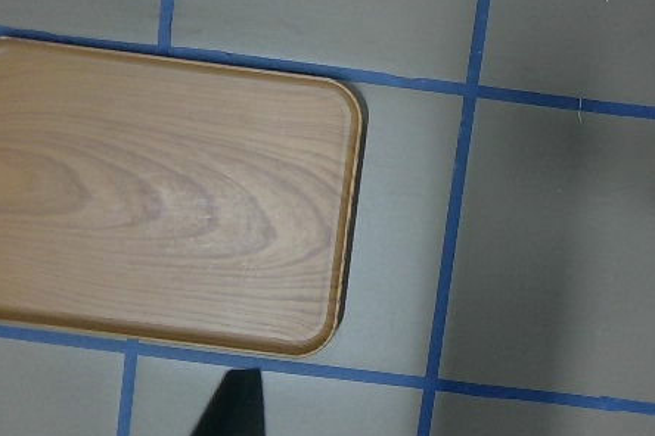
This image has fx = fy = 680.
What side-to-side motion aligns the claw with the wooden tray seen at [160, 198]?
left by 213 mm
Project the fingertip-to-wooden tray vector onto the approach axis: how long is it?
approx. 377 mm
